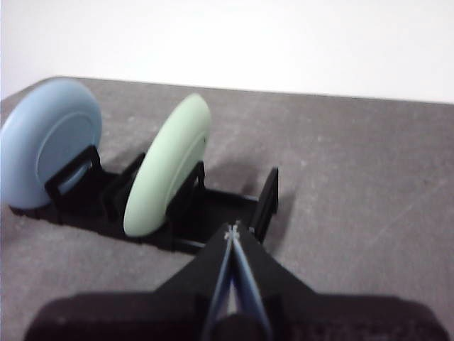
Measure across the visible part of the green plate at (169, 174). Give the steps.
Real size ≈ 17.7 cm
Edge pixels: (126, 233), (206, 103)
Size in pixels = sqrt((206 - 126)^2 + (233 - 103)^2) = 153 px
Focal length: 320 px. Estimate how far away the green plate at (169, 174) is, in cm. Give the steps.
Depth = focal length * real size / size in pixels = 320 * 17.7 / 153 = 37.0 cm
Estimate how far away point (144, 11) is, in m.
0.79
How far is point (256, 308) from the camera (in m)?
0.08
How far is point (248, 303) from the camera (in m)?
0.09
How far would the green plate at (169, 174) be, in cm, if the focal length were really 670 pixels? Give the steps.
Depth = focal length * real size / size in pixels = 670 * 17.7 / 153 = 77.5 cm
